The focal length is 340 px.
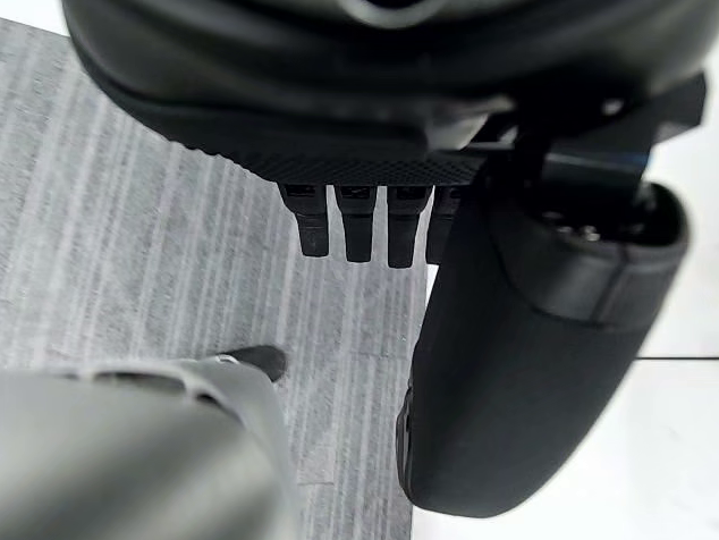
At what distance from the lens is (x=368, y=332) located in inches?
24.23

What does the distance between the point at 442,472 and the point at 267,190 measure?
0.60m

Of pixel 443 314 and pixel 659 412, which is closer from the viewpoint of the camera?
pixel 443 314

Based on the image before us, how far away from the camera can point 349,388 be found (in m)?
0.59

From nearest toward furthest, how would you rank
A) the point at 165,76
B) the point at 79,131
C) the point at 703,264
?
the point at 165,76 → the point at 703,264 → the point at 79,131

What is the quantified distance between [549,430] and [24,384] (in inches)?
6.64

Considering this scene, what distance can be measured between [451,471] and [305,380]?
52.8 centimetres

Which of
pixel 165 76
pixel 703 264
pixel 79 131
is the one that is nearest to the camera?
pixel 165 76

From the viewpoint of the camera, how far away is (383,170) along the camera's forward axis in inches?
2.85

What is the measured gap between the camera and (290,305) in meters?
0.58

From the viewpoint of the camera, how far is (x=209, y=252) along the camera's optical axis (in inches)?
22.25

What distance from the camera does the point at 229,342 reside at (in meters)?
0.55

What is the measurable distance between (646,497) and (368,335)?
1.393ft

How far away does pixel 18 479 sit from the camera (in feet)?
0.36

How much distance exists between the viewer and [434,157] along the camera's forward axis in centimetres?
6.6

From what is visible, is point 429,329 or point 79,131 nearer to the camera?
point 429,329

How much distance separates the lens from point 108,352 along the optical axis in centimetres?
49.8

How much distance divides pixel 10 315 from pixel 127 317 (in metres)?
0.14

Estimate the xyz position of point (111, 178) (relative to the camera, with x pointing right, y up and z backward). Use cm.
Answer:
(-37.8, 13.9, -54.6)

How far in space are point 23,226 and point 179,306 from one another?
0.23 metres

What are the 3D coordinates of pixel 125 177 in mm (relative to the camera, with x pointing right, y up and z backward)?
(-362, 143, -553)

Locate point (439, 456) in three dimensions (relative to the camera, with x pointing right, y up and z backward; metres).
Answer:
(0.017, -0.040, -0.071)

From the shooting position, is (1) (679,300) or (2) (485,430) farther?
(1) (679,300)
